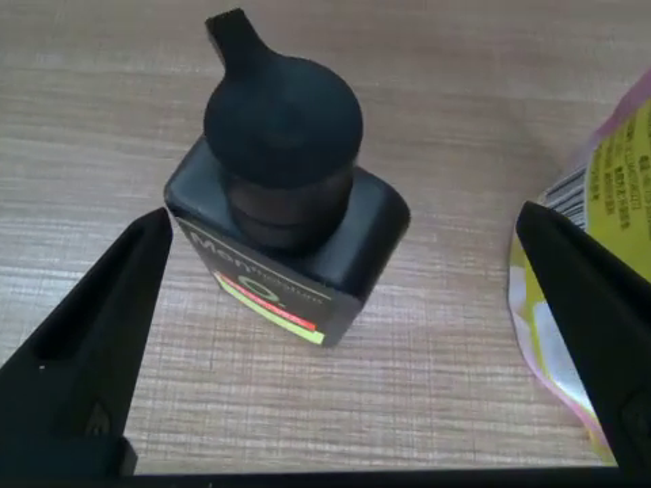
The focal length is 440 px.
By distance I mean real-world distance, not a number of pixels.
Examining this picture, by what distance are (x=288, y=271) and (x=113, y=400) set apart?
5.0cm

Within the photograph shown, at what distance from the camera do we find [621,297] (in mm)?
88

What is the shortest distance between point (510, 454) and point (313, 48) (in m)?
0.24

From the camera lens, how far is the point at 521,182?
0.25 meters

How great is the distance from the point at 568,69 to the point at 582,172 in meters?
0.12

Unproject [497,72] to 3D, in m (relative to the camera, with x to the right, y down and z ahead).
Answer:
(0.104, -0.104, 0.271)

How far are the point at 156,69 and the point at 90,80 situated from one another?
0.04 meters

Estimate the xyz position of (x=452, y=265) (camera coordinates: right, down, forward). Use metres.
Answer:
(0.065, 0.011, 0.231)

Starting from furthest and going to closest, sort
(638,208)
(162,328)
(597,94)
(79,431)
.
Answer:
1. (597,94)
2. (162,328)
3. (638,208)
4. (79,431)

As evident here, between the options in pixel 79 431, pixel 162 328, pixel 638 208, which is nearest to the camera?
pixel 79 431

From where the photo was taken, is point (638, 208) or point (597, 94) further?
point (597, 94)

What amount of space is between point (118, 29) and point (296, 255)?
23.0 cm

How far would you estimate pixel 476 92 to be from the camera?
0.27 meters

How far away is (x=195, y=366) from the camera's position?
205mm

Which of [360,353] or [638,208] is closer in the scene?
[638,208]

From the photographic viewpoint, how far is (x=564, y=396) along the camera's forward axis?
199mm

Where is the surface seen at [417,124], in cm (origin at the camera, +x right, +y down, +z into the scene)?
(5.2, -6.9, 25.5)

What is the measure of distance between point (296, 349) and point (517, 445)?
0.11 m

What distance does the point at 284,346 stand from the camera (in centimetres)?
21.1

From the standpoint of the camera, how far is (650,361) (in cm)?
7.5

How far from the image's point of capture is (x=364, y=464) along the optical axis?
0.20 metres

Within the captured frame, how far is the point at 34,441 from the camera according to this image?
0.197 ft

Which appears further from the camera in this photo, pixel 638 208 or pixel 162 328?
pixel 162 328
